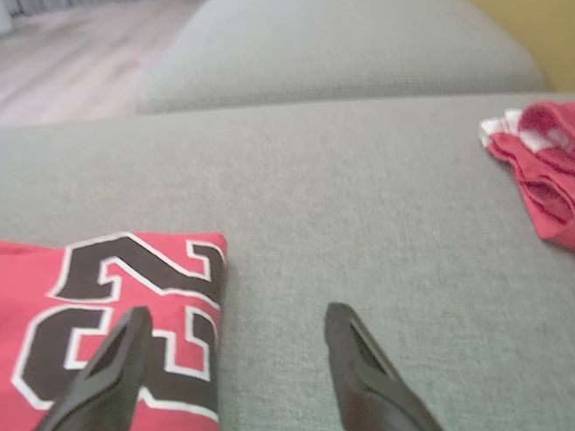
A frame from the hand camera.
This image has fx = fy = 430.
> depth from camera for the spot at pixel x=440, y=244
0.227 m.
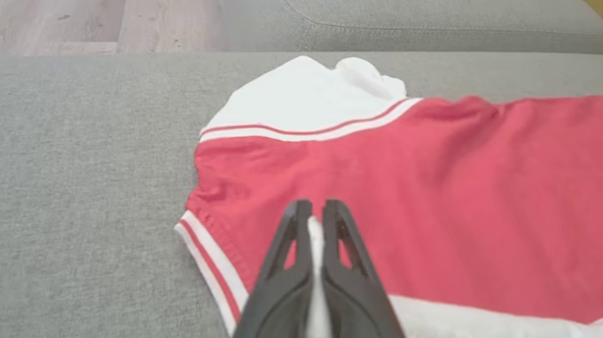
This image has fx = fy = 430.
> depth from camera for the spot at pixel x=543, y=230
0.231 m.
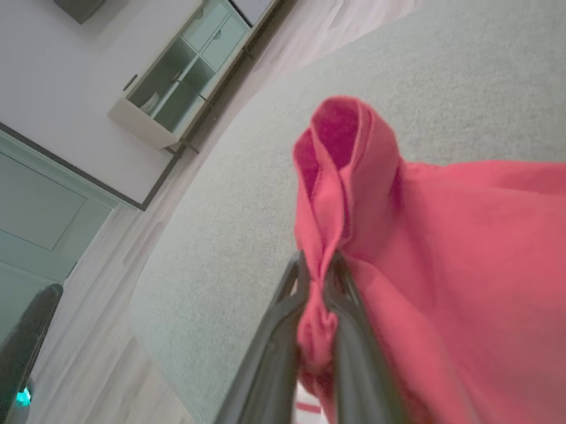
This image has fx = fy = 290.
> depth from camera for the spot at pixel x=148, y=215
2.015 m.
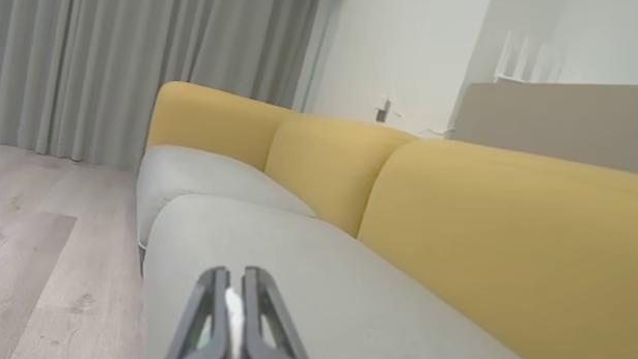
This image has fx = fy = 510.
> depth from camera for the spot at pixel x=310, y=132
2.215 m.
